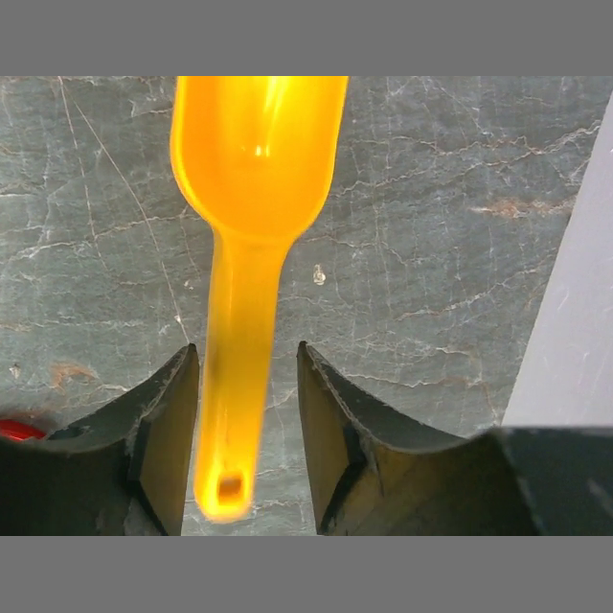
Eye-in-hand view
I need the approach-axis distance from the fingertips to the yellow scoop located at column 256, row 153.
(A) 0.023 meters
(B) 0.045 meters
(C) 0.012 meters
(B) 0.045 meters
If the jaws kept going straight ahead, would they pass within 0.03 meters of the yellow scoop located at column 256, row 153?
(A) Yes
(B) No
(B) No
